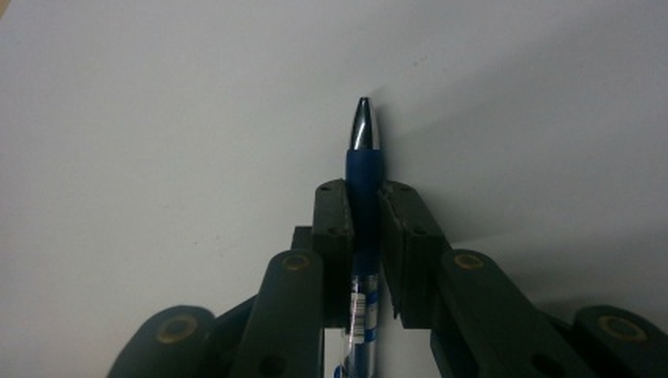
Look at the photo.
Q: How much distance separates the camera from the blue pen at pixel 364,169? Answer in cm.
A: 9 cm
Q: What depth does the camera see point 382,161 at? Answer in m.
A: 0.10 m
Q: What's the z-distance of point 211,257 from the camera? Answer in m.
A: 0.15 m
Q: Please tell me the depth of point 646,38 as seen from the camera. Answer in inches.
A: 3 in
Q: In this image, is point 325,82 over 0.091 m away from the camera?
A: Yes
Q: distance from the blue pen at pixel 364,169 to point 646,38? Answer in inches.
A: 3 in
